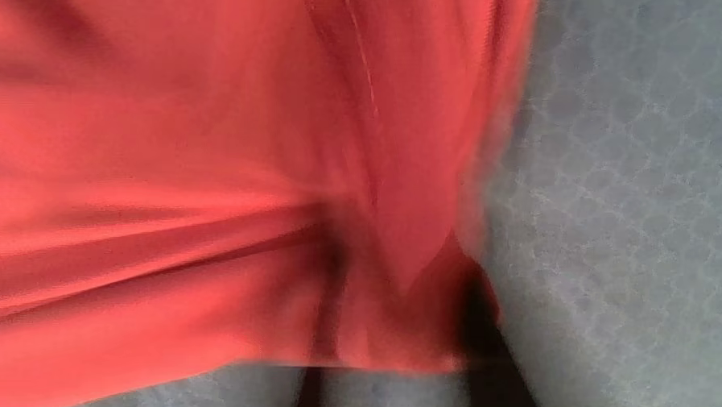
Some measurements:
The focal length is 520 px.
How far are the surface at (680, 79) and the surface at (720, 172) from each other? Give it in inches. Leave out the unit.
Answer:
1.1
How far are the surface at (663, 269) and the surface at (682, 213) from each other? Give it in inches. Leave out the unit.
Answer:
0.7
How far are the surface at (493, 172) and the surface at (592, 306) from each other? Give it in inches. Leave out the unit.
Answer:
2.7
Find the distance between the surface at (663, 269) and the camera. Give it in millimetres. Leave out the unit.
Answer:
133
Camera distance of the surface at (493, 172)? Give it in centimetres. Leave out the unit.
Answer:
9.4
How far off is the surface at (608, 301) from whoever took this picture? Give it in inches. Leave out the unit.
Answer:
5.5
